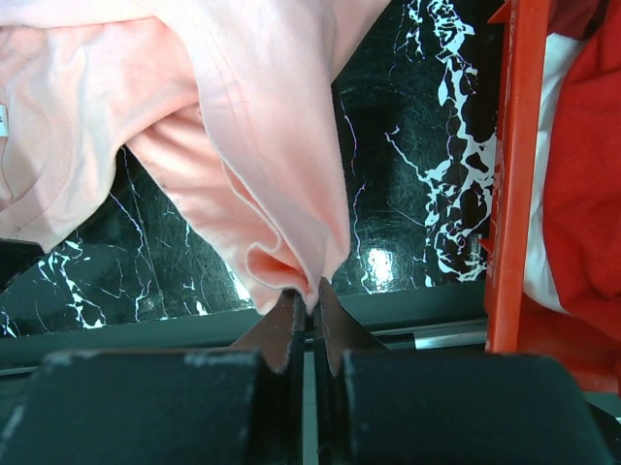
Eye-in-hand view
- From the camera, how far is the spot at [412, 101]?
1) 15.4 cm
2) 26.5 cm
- 2) 26.5 cm
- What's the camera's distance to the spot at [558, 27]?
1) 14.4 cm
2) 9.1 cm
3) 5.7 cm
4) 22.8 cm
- 4) 22.8 cm
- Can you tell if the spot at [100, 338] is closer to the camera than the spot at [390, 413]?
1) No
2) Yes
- 1) No
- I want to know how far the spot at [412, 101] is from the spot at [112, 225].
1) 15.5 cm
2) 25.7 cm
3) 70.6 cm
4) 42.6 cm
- 2) 25.7 cm
